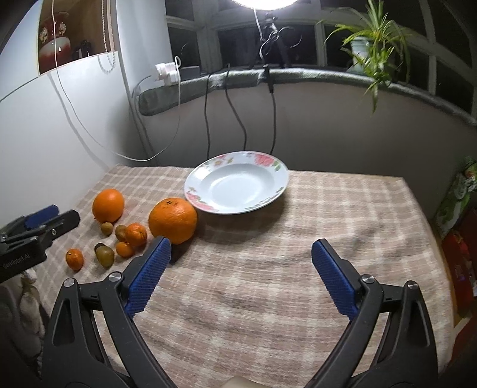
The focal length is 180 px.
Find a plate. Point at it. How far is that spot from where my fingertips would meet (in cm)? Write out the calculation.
Where the fingertips would meet: at (241, 239), depth ≈ 12.9 cm
Plate: at (239, 182), depth ≈ 33.9 cm
Forward = object depth - fingertip depth = 33.9 - 12.9 = 21.0 cm
Right of the fingertips ≈ -0.2 cm
Down from the fingertips ≈ -4.8 cm
Total distance = √(forward² + right² + down²) = √(21.0² + (-0.2)² + (-4.8)²) = 21.5 cm
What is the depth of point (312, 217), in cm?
25.9
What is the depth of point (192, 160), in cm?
59.3
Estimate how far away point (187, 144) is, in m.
0.558
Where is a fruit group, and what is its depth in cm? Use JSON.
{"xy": [173, 218], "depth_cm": 22.3}
